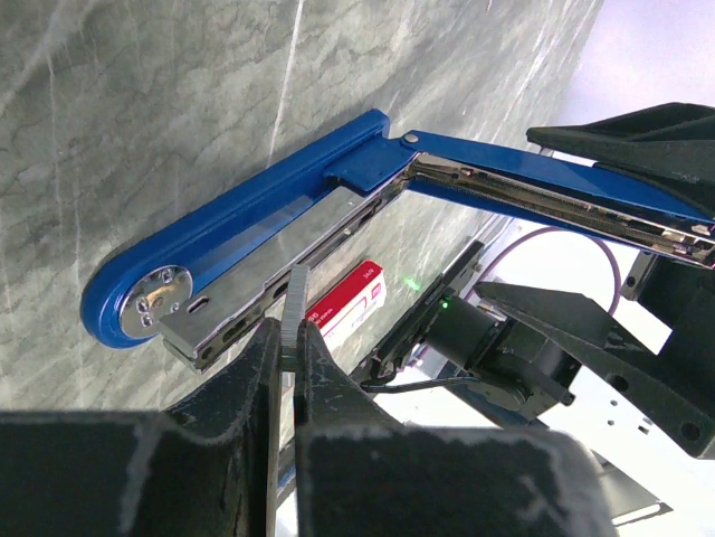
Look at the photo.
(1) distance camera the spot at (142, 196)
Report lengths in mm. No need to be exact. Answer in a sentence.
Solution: The depth at the spot at (142, 196) is 138 millimeters.
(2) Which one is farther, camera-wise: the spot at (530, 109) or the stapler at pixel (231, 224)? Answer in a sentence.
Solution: Between the spot at (530, 109) and the stapler at pixel (231, 224), the greater distance from the camera belongs to the spot at (530, 109).
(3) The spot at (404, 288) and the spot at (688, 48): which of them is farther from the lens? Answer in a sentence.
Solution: Ranking the spot at (404, 288) and the spot at (688, 48) by depth, the farther comes out as the spot at (688, 48).
